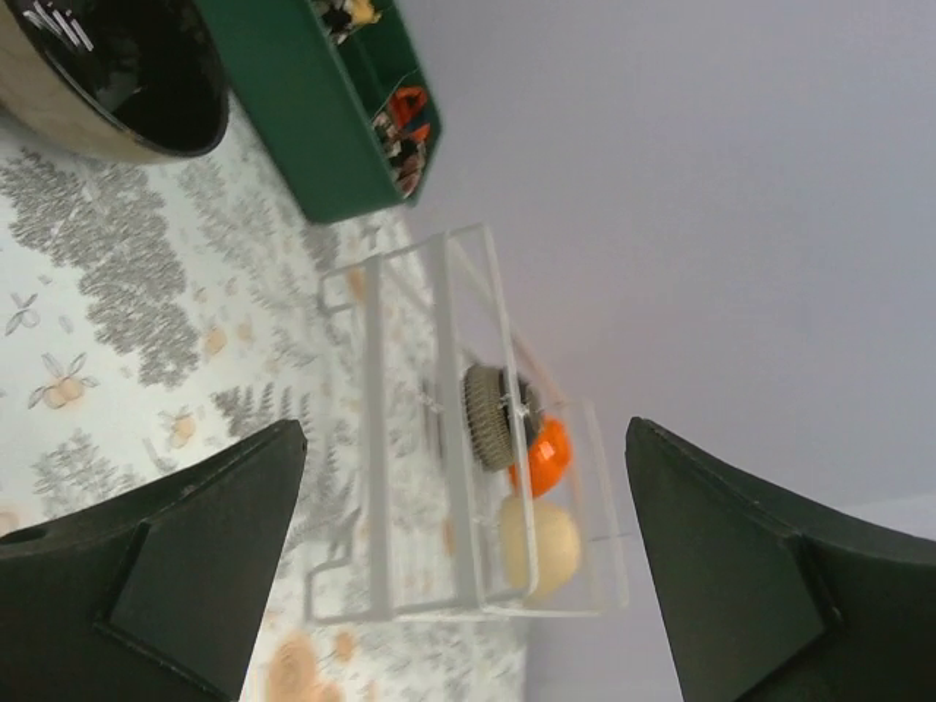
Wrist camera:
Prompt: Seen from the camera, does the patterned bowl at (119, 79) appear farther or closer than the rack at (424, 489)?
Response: closer

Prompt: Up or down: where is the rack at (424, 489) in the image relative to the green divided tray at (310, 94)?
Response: down

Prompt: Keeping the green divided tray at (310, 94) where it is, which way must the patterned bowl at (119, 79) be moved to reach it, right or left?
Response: right

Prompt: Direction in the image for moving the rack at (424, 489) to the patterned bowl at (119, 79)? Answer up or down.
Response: up

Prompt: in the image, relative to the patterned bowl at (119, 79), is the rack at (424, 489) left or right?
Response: right

